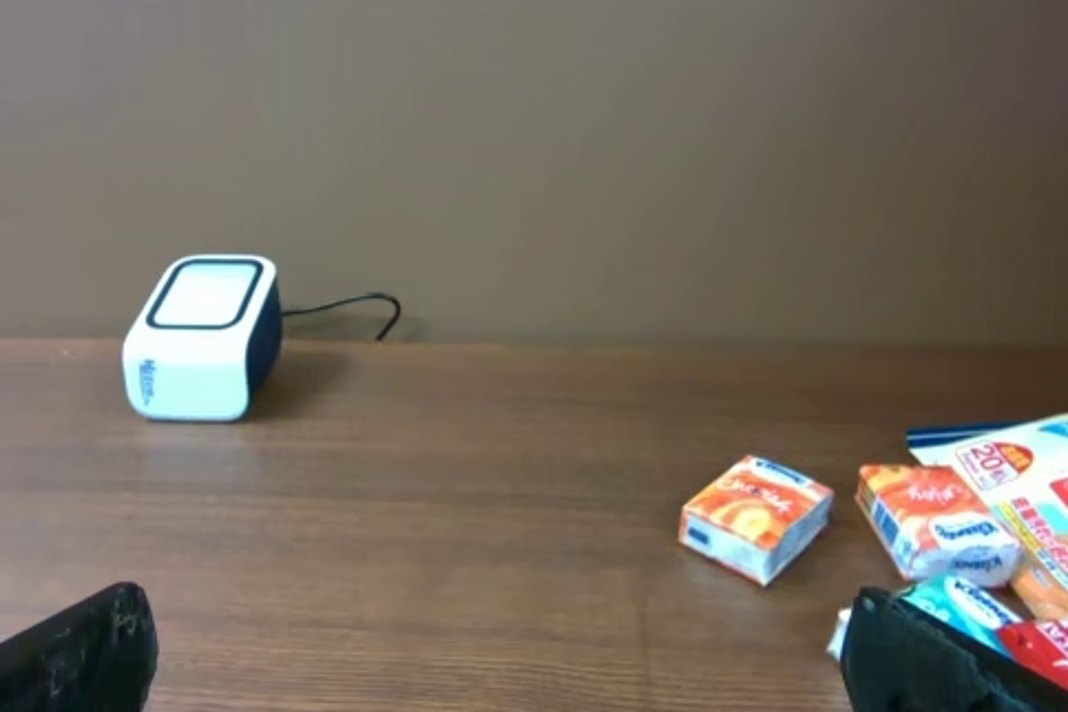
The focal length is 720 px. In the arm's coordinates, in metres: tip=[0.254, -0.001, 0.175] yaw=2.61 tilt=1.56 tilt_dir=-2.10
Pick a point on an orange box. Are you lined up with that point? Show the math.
Orange box: pixel (755, 516)
Going straight down, the gripper lands: below the picture
Gap right in the picture ≈ 0.129 m
Gap up in the picture ≈ 0.228 m
Picture right, in the arm's axes = (cos(yaw), sin(yaw)) = (cos(2.61), sin(2.61)) = (-0.862, 0.507)
Picture up, in the arm's axes = (-sin(yaw), cos(yaw)) = (-0.507, -0.862)
Move = gap right · picture right + gap up · picture up = 0.129 · (-0.862, 0.507) + 0.228 · (-0.507, -0.862) = (-0.227, -0.131) m
Goal = tip + move = (0.254, -0.001) + (-0.227, -0.131) = (0.027, -0.132) m
Length of the move = √((-0.227)² + (-0.131)²) = 0.262 m
Lined up (within 0.02 m)? 0.262 ≥ 0.02, so no
